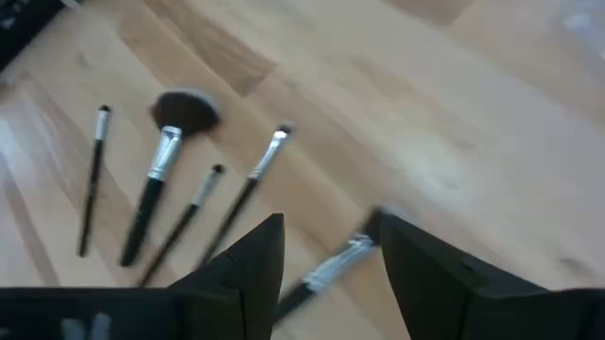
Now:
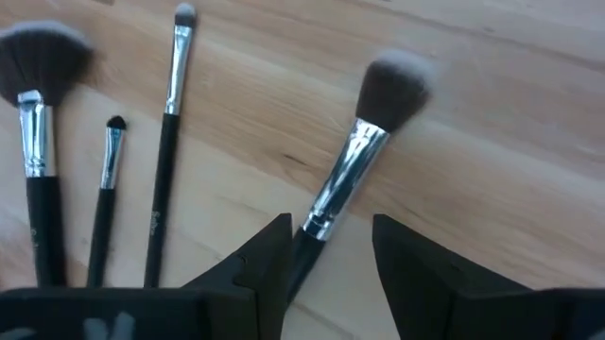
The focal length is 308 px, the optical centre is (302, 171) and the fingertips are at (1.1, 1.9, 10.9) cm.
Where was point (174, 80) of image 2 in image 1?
[263, 159]
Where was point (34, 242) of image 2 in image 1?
[136, 219]
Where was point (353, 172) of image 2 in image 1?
[347, 261]
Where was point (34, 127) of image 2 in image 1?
[166, 147]
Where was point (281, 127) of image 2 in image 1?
[315, 215]
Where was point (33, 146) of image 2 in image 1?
[160, 159]
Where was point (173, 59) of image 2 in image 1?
[268, 147]
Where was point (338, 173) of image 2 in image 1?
[338, 257]
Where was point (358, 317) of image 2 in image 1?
out of view
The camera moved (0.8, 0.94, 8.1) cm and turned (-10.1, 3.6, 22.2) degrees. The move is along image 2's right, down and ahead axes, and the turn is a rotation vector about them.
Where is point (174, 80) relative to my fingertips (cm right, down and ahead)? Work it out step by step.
In image 1: (263, 159)
Lens distortion: small
Without the rotation = (263, 159) rotated by (10.1, -3.6, -22.2) degrees = (230, 125)
Parallax in x = 230 - 174 = 56 px
Pixels from centre = 230 - 302 = -72 px
Depth = (focal length × move right - pixels from centre × move ahead) / parallax = (308 × 0.8 - (-72) × 8.1) / 56 = (246.4 - (-583.2)) / 56 = 829.6 / 56 = 14.8 cm
Right of the camera = (x - centre x) × depth / focal length = (174 - 302) × 14.8 / 308 = -6.2 cm
Down from the camera = (y - centre y) × depth / focal length = (80 - 171) × 14.8 / 308 = -4.4 cm
From the fingertips = (right, down, depth) - fingertips = (-6.2, -4.4, 14.8) - (1.1, 1.9, 10.9) = (-7.3, -6.3, 3.9) cm
Between the fingers? no
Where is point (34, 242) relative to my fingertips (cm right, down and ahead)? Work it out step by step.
In image 1: (136, 219)
Lens distortion: small
Without the rotation = (136, 219) rotated by (10.1, -3.6, -22.2) degrees = (137, 229)
Parallax in x = 137 - 34 = 103 px
Pixels from centre = 137 - 302 = -165 px
Depth = (focal length × move right - pixels from centre × move ahead) / parallax = (308 × 0.8 - (-165) × 8.1) / 103 = (246.4 - (-1336.5)) / 103 = 1582.9 / 103 = 15.4 cm
Right of the camera ≈ -13.6 cm
Down from the camera ≈ 3.6 cm
From the fingertips = (right, down, depth) - fingertips = (-13.6, 3.6, 15.4) - (1.1, 1.9, 10.9) = (-14.7, 1.7, 4.5) cm
Between the fingers? no
